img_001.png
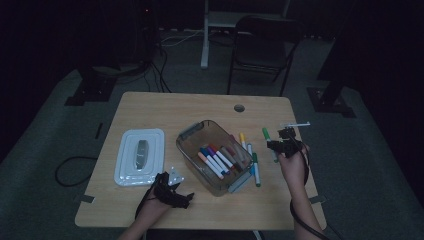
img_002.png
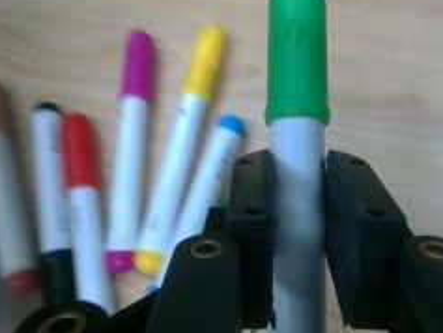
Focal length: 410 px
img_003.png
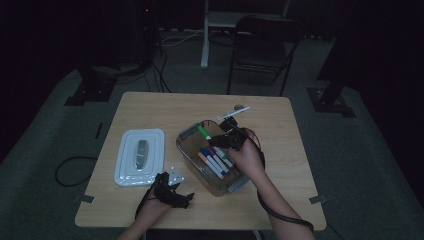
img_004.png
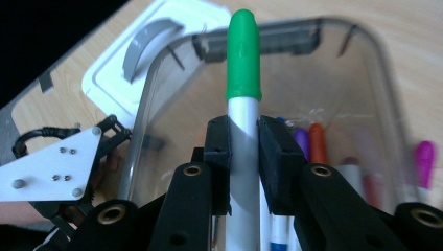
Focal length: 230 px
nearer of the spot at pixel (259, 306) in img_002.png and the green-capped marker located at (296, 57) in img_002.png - the spot at pixel (259, 306) in img_002.png
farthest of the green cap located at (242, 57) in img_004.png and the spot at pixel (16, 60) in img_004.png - the spot at pixel (16, 60) in img_004.png
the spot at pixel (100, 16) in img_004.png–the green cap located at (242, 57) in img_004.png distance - 21.4 inches
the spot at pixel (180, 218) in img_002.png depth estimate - 7.6 inches
